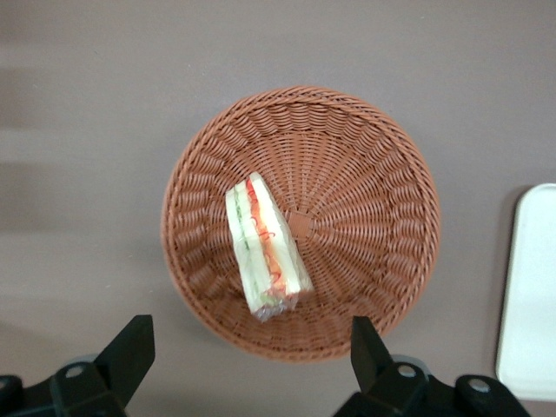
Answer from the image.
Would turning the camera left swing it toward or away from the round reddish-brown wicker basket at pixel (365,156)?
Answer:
Away from
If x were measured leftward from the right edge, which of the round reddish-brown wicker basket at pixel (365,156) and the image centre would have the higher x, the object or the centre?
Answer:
The centre
